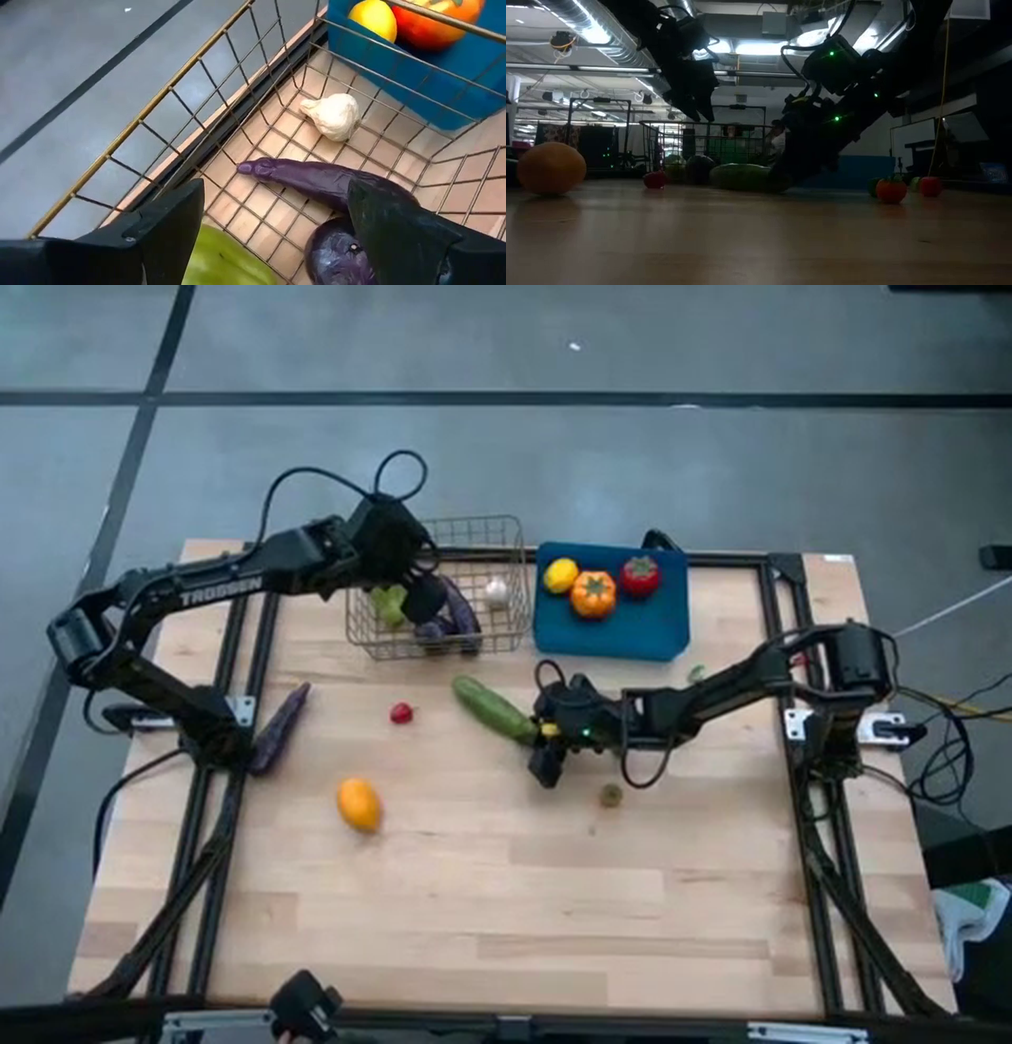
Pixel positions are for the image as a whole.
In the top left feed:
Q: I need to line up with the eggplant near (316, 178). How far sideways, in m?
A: right: 0.042
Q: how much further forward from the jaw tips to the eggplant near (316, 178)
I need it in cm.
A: 10.1
